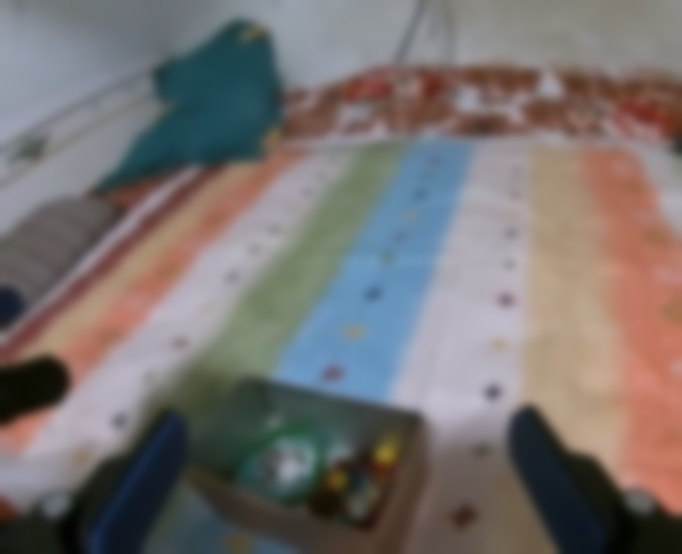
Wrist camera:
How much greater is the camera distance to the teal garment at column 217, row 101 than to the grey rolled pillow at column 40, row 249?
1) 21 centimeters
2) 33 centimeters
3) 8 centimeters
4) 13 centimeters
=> 2
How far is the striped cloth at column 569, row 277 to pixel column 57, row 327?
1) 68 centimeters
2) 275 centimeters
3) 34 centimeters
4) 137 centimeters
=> 1
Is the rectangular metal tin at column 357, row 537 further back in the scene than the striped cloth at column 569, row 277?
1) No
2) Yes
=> 1
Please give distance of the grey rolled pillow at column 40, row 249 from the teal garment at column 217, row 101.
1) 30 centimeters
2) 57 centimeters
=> 2
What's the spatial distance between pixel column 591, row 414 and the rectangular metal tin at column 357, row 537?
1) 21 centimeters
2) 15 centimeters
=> 1
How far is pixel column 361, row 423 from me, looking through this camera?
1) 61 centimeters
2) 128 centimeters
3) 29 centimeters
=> 3
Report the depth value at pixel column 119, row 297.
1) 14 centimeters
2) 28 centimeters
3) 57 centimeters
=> 3
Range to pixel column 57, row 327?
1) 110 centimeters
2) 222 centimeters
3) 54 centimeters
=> 3
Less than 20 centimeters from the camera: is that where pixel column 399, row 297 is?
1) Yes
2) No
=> 2
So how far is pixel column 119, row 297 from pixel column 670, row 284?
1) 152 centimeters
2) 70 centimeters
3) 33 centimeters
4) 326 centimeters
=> 2
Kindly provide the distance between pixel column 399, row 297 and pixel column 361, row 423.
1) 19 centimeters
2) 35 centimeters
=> 1
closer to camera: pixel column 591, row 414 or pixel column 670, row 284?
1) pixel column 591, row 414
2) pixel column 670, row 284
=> 1
